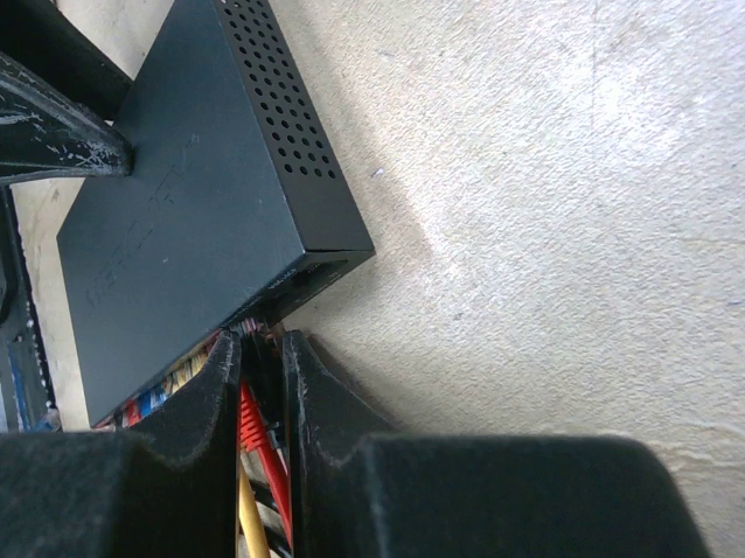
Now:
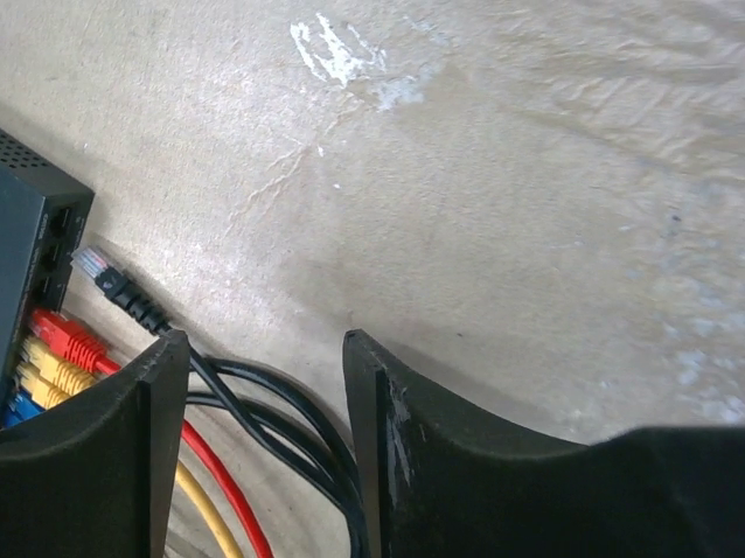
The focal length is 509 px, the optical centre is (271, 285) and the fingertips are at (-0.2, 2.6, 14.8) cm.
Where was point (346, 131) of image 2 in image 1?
out of view
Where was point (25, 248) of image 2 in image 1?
[246, 286]
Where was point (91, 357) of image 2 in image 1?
[257, 440]
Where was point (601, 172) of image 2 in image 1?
out of view
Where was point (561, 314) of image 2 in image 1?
out of view
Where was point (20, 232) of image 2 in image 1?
[251, 263]
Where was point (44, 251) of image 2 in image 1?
[270, 297]
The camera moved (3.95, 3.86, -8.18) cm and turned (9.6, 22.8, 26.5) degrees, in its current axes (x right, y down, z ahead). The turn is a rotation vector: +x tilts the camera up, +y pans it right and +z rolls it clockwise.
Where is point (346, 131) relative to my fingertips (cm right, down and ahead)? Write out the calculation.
Same point in image 1: out of view, so can't triangulate
Depth: about 15.4 cm
Right of the camera = (x - centre x) * depth / focal length = (346 - 271) * 15.4 / 509 = 2.3 cm
Down from the camera = (y - centre y) * depth / focal length = (131 - 285) * 15.4 / 509 = -4.7 cm
From the fingertips = (right, down, depth) - fingertips = (2.3, -4.7, 15.4) - (-0.2, 2.6, 14.8) = (2.5, -7.3, 0.6) cm
Would closing now pinch that exact spot? no
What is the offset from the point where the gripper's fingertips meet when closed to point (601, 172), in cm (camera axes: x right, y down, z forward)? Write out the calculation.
Same point in image 1: out of view, so can't triangulate
Depth: about 12.9 cm
Right of the camera = (x - centre x) * depth / focal length = (601 - 271) * 12.9 / 509 = 8.4 cm
Down from the camera = (y - centre y) * depth / focal length = (172 - 285) * 12.9 / 509 = -2.9 cm
From the fingertips = (right, down, depth) - fingertips = (8.4, -2.9, 12.9) - (-0.2, 2.6, 14.8) = (8.6, -5.5, -1.9) cm
Would closing now pinch that exact spot? no
